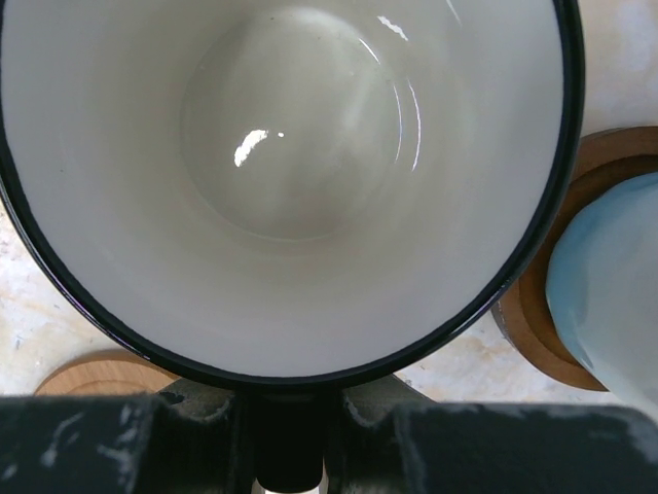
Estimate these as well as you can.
Operator: What distance separates the surface at x=637, y=156 from the camera? (Unit: m)
Robot: 0.175 m.
Operator: Taking depth into account, what's the distance between the surface at x=15, y=321 and the surface at x=503, y=138? (Unit: m)
Robot: 0.199 m.
Operator: Would the surface at x=510, y=200 be more than 0.2 m from the camera in this shot? Reply YES or NO.
Robot: NO.
